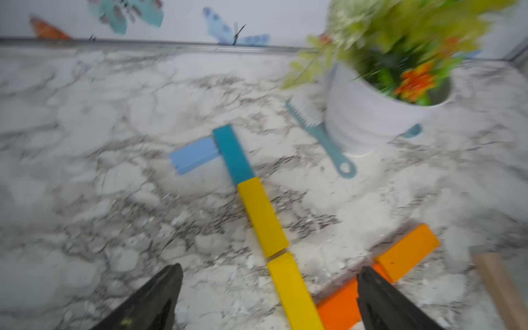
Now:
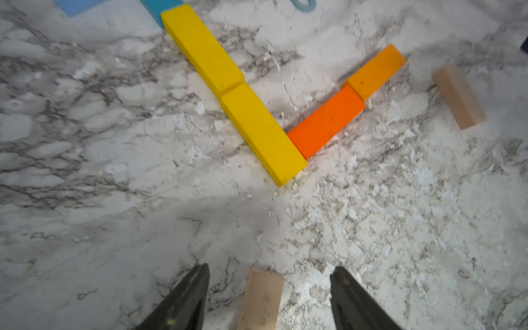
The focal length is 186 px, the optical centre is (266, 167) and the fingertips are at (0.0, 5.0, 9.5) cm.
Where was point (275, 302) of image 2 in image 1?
out of view
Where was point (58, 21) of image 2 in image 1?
[172, 178]
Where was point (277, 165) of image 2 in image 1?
out of view
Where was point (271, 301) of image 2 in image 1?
out of view
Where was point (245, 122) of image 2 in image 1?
[283, 291]
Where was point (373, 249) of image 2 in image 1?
out of view
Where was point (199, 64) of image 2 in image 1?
[256, 227]
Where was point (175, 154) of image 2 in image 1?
[224, 305]
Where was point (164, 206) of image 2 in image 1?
out of view
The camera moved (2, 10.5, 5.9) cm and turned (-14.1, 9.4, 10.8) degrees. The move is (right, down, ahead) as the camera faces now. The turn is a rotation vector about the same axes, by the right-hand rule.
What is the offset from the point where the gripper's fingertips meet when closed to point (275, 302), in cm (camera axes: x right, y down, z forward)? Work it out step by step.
Match in image 1: out of view, so can't triangulate
Depth by eye ≈ 13.6 cm
Right of the camera ≈ 0.7 cm
Down from the camera ≈ 9.2 cm
Offset = (right, down, depth) − fingertips = (0.7, 9.2, 13.6) − (0.0, 5.0, 9.5) = (0.7, 4.2, 4.1) cm
Is that point where the fingertips would close? no
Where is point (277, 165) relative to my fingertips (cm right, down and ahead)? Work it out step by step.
Match in image 1: out of view, so can't triangulate
Depth by eye ≈ 15.5 cm
Right of the camera = (x − centre x) × depth ÷ focal length = (277 − 266) × 15.5 ÷ 186 = 0.9 cm
Down from the camera = (y − centre y) × depth ÷ focal length = (165 − 167) × 15.5 ÷ 186 = -0.2 cm
Offset = (right, down, depth) − fingertips = (0.9, -0.2, 15.5) − (0.0, 5.0, 9.5) = (0.9, -5.2, 6.0) cm
Is that point where the fingertips would close? no
